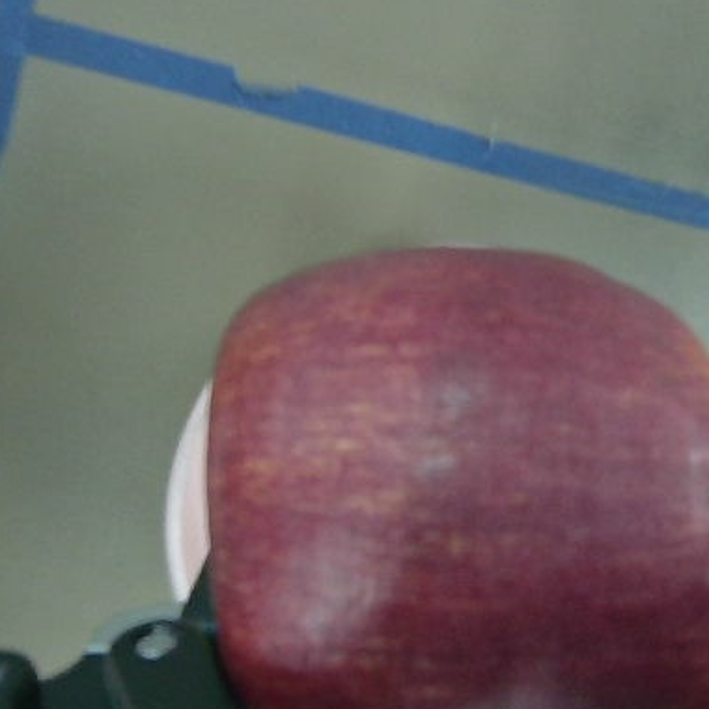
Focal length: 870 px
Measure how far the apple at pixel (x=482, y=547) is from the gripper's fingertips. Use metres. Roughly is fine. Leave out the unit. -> 0.07
